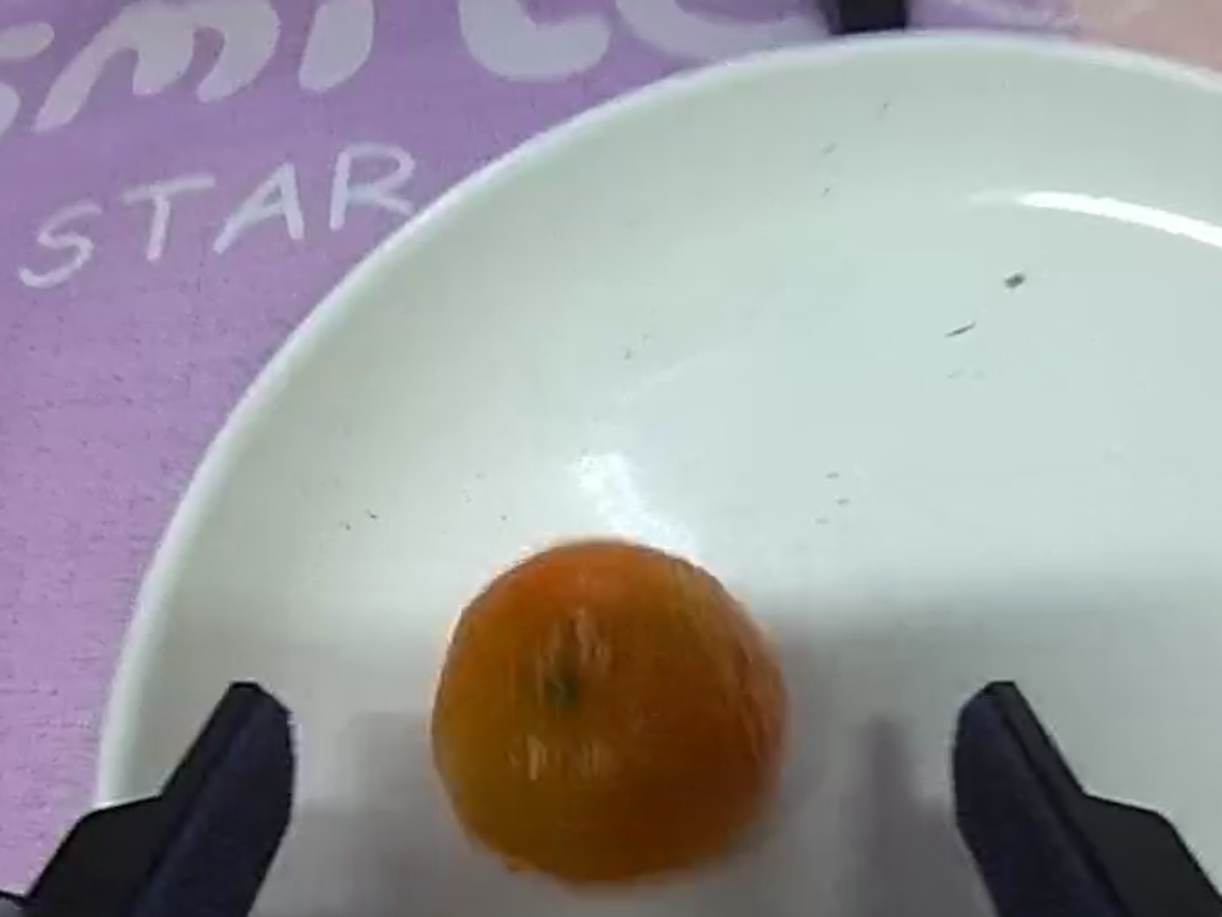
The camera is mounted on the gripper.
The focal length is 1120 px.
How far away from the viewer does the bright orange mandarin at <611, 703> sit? about 4.8 in
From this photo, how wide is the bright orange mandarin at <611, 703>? about 1.6 in
